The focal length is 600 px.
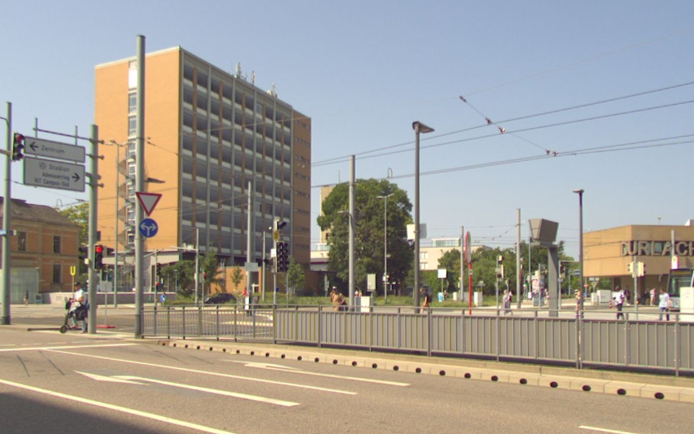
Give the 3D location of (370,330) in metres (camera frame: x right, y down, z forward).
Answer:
(0.49, 2.35, 12.75)

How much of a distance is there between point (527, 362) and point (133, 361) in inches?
303

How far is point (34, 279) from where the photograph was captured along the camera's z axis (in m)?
71.2

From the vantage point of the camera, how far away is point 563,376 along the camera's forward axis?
32.5 feet

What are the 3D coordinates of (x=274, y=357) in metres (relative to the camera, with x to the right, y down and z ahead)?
(-1.65, 3.10, 13.46)

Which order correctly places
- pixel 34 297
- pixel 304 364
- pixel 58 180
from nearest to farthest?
pixel 304 364, pixel 58 180, pixel 34 297

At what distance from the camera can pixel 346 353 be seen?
12872mm

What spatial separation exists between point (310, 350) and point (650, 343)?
6912 mm

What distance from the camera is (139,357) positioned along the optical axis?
12.9 m

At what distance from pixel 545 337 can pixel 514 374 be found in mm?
861

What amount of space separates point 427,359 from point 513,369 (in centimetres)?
172

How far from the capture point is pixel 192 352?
14.6m

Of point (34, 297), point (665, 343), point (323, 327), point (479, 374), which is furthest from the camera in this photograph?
point (34, 297)

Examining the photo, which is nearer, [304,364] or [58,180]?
[304,364]

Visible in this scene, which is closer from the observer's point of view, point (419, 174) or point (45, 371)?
point (45, 371)

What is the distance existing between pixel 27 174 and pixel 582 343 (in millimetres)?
16682

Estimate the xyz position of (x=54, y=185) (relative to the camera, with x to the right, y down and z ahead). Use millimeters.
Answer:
(-9442, -971, 19256)

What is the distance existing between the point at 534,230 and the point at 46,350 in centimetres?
1478

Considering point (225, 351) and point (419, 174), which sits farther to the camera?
point (225, 351)

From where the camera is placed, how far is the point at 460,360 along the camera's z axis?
11.3 m

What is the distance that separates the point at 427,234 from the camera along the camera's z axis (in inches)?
491

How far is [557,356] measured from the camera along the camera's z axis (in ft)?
33.8

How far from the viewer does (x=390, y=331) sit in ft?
40.6
